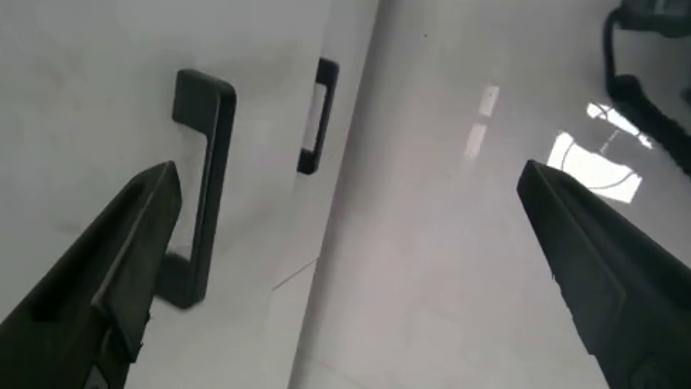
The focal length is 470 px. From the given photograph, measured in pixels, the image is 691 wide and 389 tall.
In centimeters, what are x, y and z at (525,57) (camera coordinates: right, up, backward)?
(20.2, 15.5, -53.9)

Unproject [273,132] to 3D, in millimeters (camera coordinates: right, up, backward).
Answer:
(-57, 47, -355)

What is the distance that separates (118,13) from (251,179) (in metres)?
0.162

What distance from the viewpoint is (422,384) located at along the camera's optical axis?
659 millimetres

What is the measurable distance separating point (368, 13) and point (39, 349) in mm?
397

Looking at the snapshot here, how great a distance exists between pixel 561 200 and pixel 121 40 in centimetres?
20.8

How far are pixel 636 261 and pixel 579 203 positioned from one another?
2.0cm

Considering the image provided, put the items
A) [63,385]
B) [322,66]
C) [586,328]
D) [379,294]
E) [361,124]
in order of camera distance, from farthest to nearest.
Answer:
[379,294] > [361,124] > [322,66] > [586,328] > [63,385]

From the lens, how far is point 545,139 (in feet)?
1.779

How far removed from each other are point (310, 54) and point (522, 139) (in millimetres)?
306

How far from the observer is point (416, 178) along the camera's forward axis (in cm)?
61.7

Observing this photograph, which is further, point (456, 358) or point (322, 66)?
point (456, 358)

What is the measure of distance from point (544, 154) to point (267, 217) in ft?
1.111

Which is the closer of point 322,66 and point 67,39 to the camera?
point 67,39

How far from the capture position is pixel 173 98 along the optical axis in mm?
258

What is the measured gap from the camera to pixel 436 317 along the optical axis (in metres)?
0.635

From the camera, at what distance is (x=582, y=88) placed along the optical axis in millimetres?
518

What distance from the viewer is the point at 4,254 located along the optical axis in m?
0.204

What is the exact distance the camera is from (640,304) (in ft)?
0.270

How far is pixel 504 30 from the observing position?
545 millimetres

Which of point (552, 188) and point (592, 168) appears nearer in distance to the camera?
point (552, 188)

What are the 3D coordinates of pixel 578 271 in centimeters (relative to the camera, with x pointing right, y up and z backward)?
(4.9, -1.6, -10.1)

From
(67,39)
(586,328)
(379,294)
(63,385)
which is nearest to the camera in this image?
(63,385)
